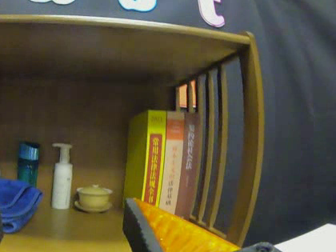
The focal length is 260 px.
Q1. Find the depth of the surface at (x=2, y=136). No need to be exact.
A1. approx. 0.59 metres

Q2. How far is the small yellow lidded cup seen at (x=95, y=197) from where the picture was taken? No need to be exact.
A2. approx. 0.59 metres

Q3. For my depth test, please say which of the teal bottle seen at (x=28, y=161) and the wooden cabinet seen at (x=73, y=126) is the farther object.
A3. the wooden cabinet

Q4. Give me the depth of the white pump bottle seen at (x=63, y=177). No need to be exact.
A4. approx. 0.60 metres

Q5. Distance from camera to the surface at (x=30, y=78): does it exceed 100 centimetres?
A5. nope

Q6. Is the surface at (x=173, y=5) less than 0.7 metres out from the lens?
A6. nope

